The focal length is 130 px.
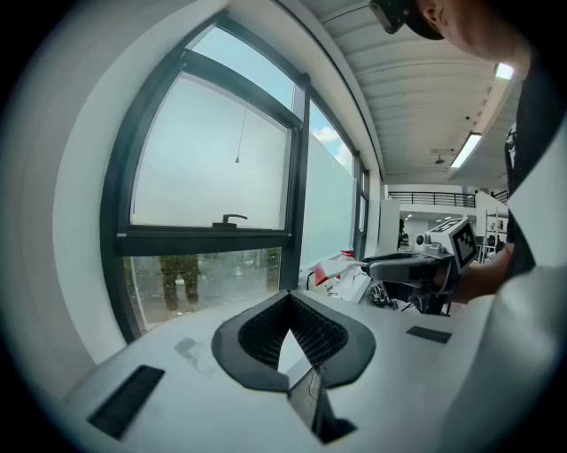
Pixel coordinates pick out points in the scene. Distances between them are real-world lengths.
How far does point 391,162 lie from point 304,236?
10.016 ft

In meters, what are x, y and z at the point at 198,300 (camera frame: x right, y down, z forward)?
(-0.453, 0.390, 0.571)

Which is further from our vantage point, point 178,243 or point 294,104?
point 294,104

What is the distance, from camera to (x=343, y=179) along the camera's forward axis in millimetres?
1743

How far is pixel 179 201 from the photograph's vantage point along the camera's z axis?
44.5cm

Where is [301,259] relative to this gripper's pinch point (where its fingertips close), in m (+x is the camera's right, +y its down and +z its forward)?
(0.127, 0.242, 1.021)

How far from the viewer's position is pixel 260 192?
2.431 feet

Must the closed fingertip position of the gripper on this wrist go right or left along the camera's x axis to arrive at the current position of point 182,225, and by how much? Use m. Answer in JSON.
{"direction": "left", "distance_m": 0.427}

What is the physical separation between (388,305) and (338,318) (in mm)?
2427

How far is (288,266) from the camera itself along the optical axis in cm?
88.8

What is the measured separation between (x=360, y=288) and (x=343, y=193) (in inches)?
51.99

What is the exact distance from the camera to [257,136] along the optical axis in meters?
0.684

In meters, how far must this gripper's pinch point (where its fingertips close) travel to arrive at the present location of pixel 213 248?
0.543

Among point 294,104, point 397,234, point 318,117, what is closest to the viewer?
point 294,104

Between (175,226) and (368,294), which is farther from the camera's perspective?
(368,294)

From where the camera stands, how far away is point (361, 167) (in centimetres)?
220.3

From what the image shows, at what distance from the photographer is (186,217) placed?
1.547ft

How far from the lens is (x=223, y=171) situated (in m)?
0.572

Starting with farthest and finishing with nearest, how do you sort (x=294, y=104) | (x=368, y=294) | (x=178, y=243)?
1. (x=368, y=294)
2. (x=294, y=104)
3. (x=178, y=243)

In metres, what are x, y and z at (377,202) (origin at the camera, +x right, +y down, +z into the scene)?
(2.007, -0.516, 2.572)

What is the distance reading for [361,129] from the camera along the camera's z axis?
155.7cm

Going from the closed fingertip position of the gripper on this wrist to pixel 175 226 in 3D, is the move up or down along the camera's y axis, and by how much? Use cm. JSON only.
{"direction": "up", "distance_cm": 5.2}

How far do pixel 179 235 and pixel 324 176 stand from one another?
4.390ft

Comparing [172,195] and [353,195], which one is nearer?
[172,195]

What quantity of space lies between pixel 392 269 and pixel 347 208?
77.26 inches

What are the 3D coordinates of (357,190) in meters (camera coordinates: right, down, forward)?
(1.236, -0.608, 2.118)

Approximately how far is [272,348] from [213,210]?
0.595 metres
